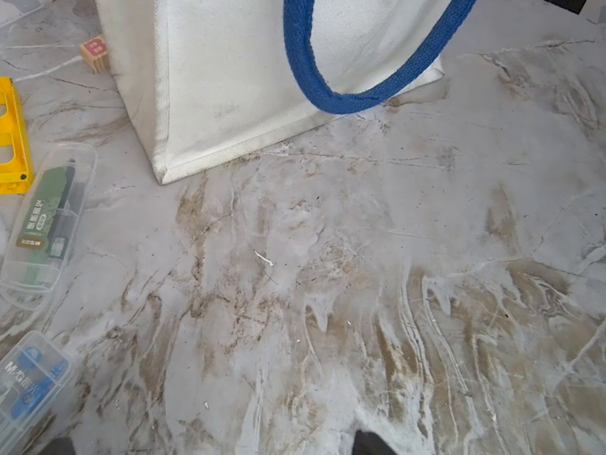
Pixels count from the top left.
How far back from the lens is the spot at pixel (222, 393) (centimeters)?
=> 23.3cm
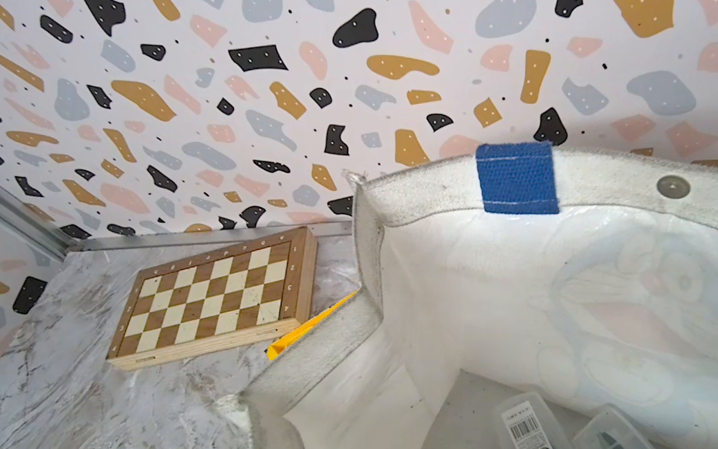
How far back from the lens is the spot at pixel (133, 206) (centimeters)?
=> 74.1cm
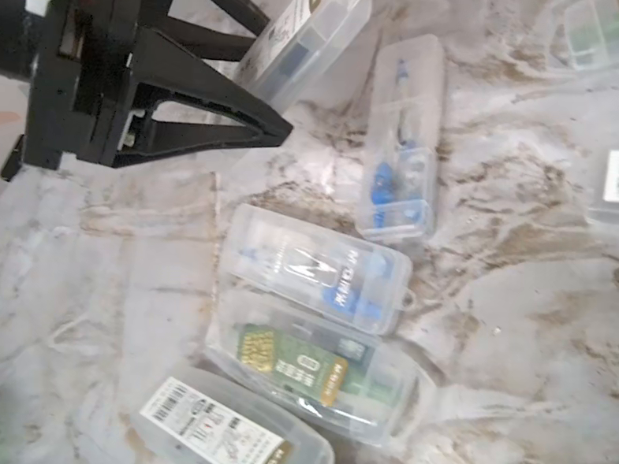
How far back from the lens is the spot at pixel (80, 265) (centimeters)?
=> 45.3cm
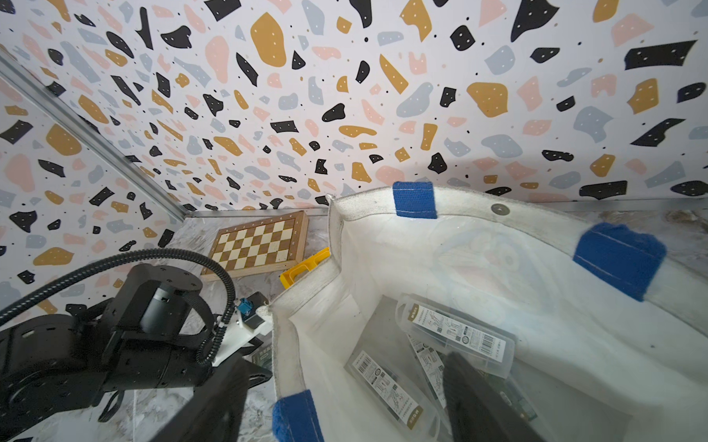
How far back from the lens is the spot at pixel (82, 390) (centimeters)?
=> 23.2cm
